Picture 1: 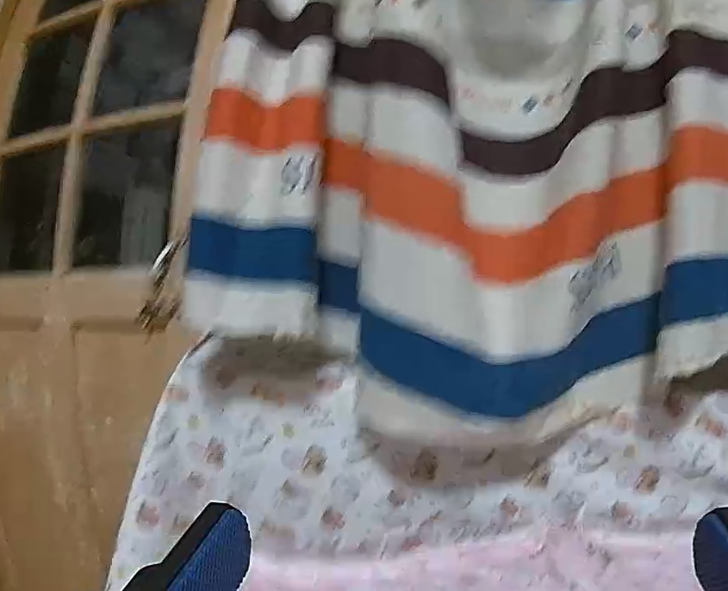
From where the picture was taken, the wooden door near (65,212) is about 0.890 m away.
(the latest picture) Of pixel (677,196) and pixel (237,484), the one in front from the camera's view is pixel (677,196).
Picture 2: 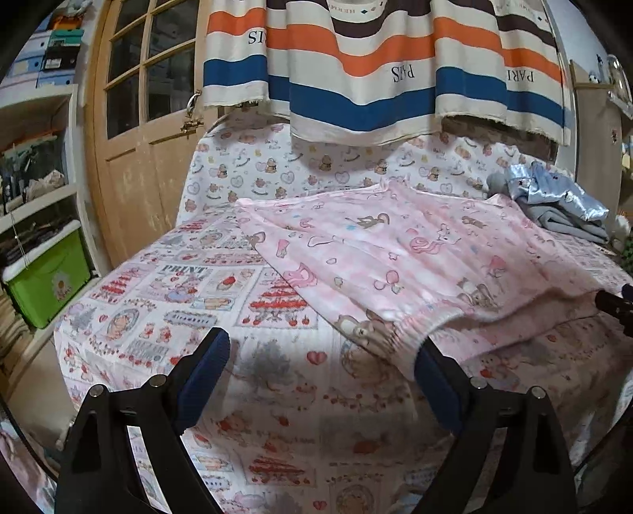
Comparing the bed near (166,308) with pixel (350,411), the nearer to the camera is pixel (350,411).
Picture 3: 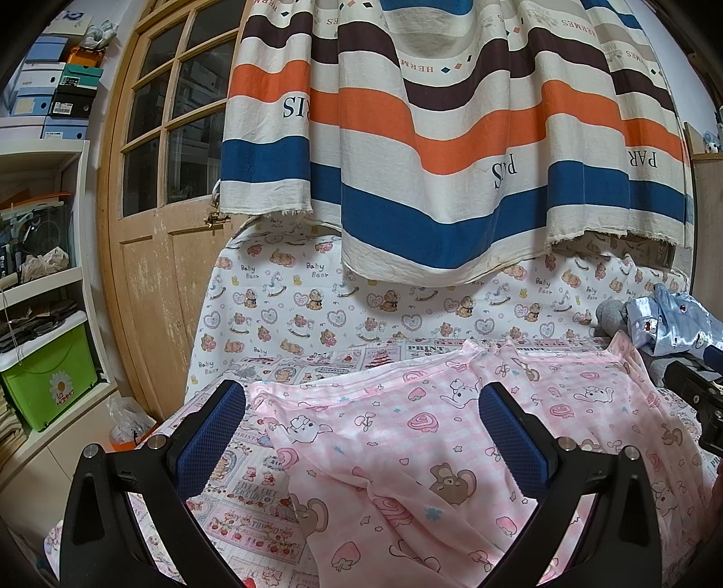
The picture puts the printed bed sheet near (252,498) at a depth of 0.157 m.
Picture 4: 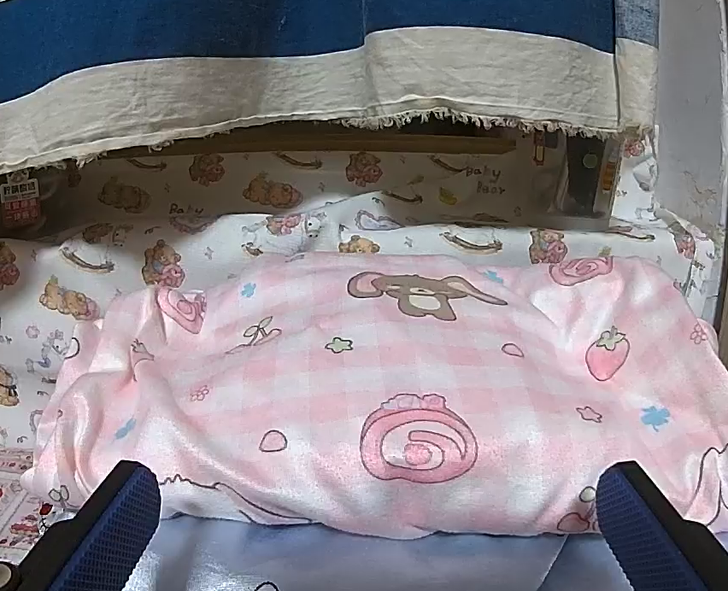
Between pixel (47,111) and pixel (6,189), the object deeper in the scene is pixel (6,189).
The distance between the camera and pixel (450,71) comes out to 0.259 m.
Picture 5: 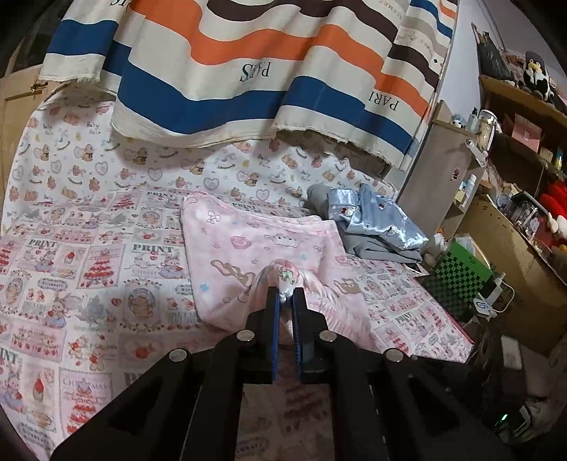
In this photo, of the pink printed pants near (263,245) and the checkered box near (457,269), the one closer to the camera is the pink printed pants.
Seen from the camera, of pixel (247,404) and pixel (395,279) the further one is pixel (395,279).
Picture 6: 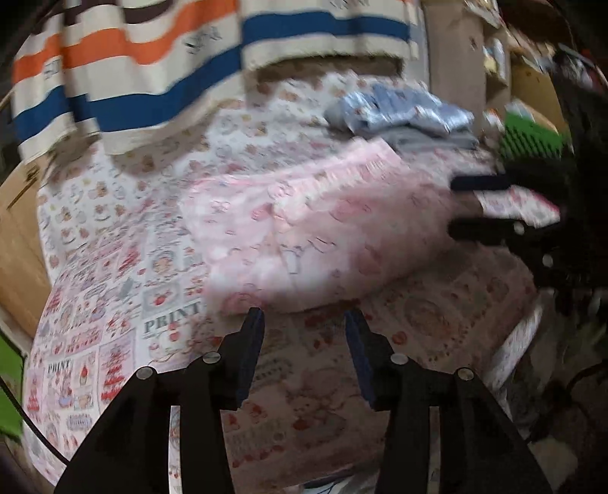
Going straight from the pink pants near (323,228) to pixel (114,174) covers 0.489 m.
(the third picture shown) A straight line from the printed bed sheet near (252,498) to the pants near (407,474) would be 0.118 m long.
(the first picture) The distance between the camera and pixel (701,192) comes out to 0.429 m.
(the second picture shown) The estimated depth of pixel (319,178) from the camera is 0.539 m.
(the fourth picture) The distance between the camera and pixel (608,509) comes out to 0.095 m.
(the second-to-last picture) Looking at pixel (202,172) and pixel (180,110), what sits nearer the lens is pixel (180,110).
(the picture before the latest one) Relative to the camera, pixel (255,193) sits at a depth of 0.514 m.
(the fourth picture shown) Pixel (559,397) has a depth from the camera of 0.151 m.
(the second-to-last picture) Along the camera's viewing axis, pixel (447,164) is 0.564 m out.
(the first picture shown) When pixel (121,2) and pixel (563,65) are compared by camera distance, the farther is pixel (121,2).
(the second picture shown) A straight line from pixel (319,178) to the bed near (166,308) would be 0.464 m long.
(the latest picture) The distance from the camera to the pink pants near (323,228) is 0.148 m.
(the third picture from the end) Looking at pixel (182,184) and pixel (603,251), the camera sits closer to pixel (603,251).
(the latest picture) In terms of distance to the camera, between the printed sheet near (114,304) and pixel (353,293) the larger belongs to the printed sheet near (114,304).
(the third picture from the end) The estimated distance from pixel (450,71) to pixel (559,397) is 0.186 m.
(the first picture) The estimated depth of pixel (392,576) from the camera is 0.402 m.
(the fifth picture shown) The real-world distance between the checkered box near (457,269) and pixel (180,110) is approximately 0.791 m.
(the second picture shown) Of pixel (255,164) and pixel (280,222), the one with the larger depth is pixel (255,164).
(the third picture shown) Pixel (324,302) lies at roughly 0.472 m from the camera.
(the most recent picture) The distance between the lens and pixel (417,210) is 0.147 m.
